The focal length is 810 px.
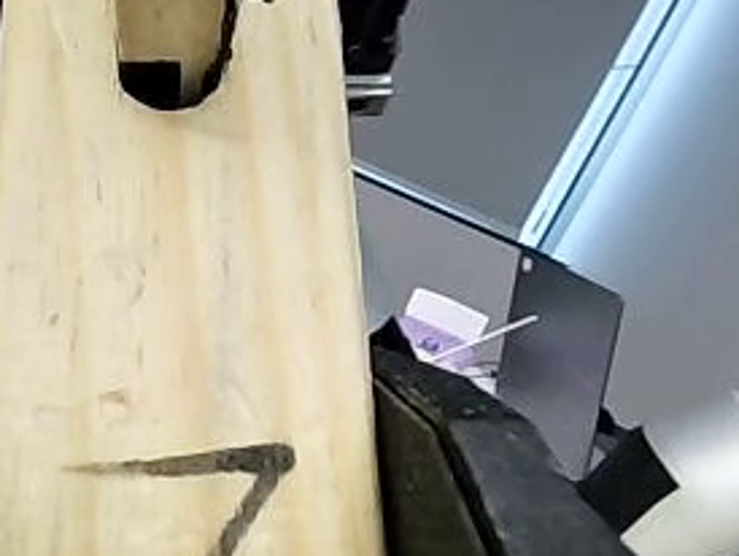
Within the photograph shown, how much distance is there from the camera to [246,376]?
0.080m

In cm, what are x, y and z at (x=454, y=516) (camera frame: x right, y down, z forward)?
(0.7, 1.9, 6.8)

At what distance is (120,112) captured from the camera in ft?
0.294

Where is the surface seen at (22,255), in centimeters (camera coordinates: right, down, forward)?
(-3.6, -0.2, 8.1)

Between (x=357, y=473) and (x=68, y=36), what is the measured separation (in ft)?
0.195

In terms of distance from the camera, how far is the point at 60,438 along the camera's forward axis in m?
0.073

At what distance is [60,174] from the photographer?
0.280 feet

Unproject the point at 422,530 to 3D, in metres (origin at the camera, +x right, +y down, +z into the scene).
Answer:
(0.004, 0.022, 0.074)

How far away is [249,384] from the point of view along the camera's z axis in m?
0.080

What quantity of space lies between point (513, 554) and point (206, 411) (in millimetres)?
31

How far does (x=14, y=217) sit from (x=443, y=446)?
50 millimetres

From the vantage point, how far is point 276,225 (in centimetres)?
8.8

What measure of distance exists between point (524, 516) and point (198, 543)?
2.8 centimetres

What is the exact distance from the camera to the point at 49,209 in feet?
0.274

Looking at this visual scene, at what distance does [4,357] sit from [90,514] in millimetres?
18

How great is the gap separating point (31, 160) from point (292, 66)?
0.107 ft

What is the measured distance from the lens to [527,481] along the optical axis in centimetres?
7.1

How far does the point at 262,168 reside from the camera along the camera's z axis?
0.298 feet
